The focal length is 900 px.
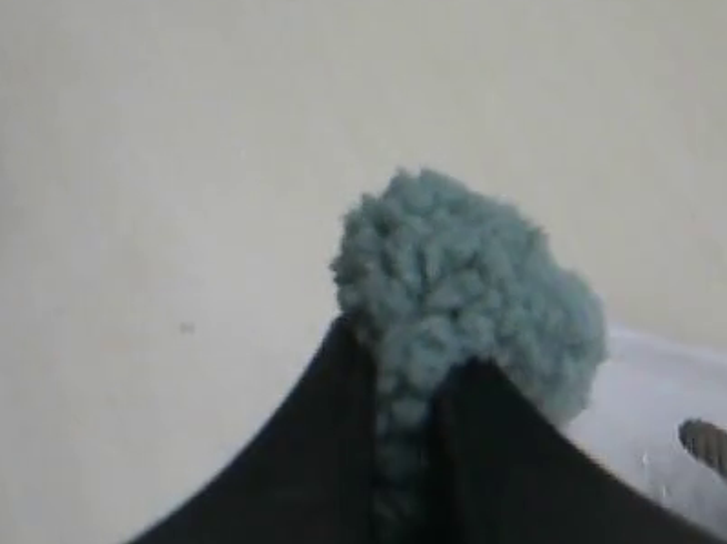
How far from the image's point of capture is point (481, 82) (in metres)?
0.539

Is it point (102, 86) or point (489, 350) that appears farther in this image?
point (102, 86)

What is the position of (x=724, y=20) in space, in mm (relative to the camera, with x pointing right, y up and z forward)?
(242, 169, 593)

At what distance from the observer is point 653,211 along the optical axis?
20.47 inches

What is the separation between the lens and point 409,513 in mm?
101

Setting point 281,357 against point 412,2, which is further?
point 412,2

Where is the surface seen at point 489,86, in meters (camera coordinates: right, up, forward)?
(0.077, 0.113, 0.538)

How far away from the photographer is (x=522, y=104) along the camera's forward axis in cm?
53.6

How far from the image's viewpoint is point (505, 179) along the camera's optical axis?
20.20 inches

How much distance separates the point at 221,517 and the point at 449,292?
0.137 ft

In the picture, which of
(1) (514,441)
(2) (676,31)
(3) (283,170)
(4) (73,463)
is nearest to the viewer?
(1) (514,441)

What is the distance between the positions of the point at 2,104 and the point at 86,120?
4.5 centimetres

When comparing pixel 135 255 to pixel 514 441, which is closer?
pixel 514 441

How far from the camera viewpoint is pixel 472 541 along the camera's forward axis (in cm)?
6.6

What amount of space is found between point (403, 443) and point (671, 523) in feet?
0.120

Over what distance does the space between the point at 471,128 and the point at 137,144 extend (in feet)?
0.628

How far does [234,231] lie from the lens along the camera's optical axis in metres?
0.472

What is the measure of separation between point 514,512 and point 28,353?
15.60 inches

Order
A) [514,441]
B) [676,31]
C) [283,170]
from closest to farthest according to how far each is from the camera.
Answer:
1. [514,441]
2. [283,170]
3. [676,31]

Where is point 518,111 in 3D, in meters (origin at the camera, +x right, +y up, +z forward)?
(0.093, 0.096, 0.534)

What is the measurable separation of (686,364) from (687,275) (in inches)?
2.08

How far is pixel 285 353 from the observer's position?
1.476ft

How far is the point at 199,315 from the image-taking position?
0.451 meters
